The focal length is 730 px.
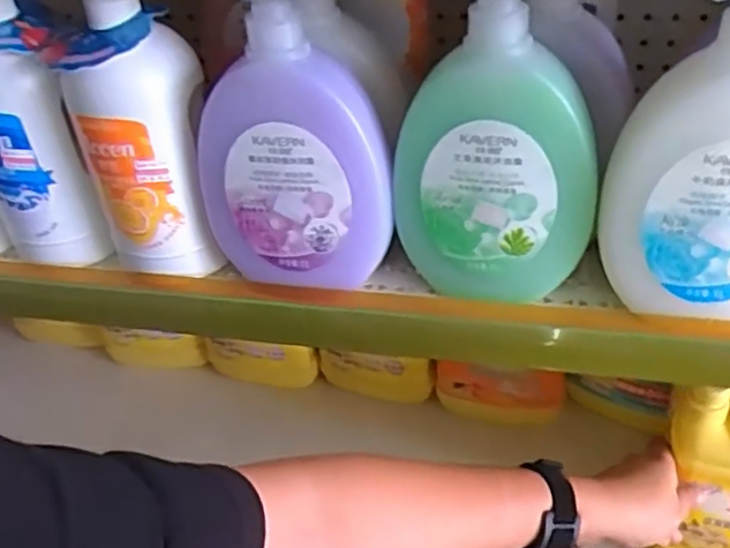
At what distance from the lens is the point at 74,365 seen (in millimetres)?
1056

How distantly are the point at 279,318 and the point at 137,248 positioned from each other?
0.122 m

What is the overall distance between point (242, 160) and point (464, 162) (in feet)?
0.493

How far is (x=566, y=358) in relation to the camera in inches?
19.84

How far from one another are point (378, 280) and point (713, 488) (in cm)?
32.7

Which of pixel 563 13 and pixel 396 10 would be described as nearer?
pixel 563 13

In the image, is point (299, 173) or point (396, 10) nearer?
point (299, 173)

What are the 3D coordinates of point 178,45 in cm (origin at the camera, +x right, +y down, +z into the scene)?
(-12.9, -15.8, 52.1)

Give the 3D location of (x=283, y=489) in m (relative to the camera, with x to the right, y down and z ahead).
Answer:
(-0.046, 0.121, 0.406)

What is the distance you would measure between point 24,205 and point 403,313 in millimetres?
307

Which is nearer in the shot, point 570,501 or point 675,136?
point 675,136

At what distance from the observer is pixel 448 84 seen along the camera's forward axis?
1.534 ft

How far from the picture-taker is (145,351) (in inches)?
37.73

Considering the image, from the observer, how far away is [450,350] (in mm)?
524

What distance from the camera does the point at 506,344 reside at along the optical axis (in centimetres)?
51.2

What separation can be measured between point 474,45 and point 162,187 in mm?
242

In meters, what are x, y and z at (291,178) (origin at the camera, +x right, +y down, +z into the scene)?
(-0.050, -0.065, 0.506)

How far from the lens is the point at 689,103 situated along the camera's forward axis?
0.423 m

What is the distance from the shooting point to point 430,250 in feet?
1.738

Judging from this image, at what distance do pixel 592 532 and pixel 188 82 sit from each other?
0.432m

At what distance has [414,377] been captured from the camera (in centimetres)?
85.3

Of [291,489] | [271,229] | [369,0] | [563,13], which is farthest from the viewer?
[369,0]

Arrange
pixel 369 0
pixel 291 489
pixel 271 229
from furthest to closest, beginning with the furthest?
pixel 369 0, pixel 271 229, pixel 291 489
